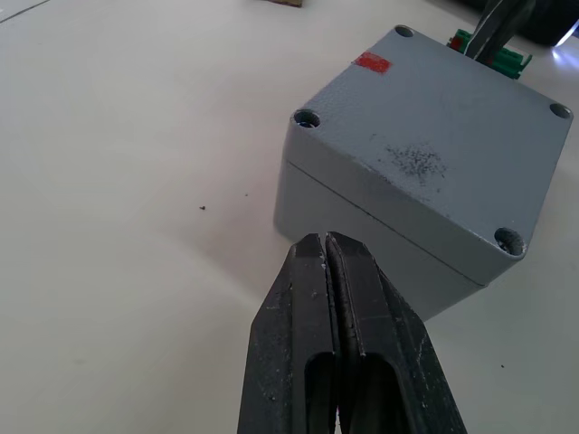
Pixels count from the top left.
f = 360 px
What's the distance from my viewpoint to the surface at x=339, y=96? Round it. Don't use digits.
eleven centimetres

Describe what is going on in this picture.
A black two-fingered gripper reaches in from the bottom edge, with its fingers close together near a closed enclosure on a pale, flat surface. The enclosure is grey with holes at the corners of its top and a small red mark near one edge. Part of a green item and some dark objects can be seen behind it.

Looking at this photo, what's the depth of the surface at x=402, y=127? Round it. Don't use digits.
eleven centimetres

depth from camera for the lid located at x=433, y=154
Round it. Don't use digits.
ten centimetres

From this vantage point, how far off is the surface at x=437, y=137? Round it. Don't use digits.
eleven centimetres

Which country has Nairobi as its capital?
Kenya

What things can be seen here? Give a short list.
Grey box, black gripper fingers, green item, pale tabletop

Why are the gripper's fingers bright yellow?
They aren't yellow; they're black.

